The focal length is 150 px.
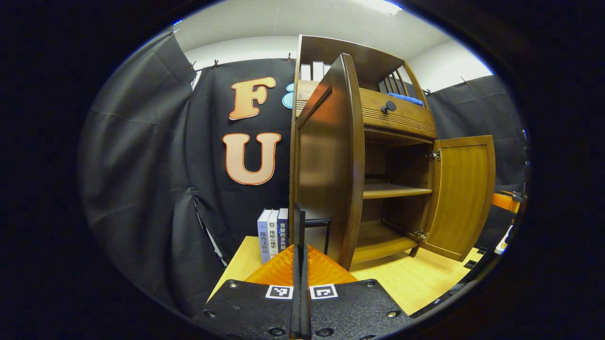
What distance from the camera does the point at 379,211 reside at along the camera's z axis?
783 mm

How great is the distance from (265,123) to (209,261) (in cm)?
99.2

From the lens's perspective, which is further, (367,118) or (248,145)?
(248,145)

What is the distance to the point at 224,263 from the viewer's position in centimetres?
79.8

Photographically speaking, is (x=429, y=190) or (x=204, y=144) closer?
(x=429, y=190)

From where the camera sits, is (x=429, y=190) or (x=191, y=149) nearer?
(x=429, y=190)

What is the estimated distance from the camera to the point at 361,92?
38.2 centimetres

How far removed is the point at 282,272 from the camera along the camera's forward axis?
81 millimetres

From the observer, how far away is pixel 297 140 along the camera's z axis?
1.205 feet

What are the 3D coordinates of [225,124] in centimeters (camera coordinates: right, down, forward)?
(-41.7, -29.7, 72.0)

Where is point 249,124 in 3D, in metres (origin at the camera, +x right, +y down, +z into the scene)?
(-0.272, -0.284, 0.727)

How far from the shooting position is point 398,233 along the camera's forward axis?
1.930 feet

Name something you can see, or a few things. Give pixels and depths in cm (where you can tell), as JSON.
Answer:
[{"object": "pale wooden bench", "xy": [416, 283]}, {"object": "shoe cabinet", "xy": [397, 123], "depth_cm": 38.9}]

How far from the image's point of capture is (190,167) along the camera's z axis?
66.3 cm

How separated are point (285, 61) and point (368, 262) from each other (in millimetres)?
1364

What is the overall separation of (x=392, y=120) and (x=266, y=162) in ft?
2.004

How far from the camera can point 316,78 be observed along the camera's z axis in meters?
0.445

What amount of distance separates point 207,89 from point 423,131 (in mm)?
1156
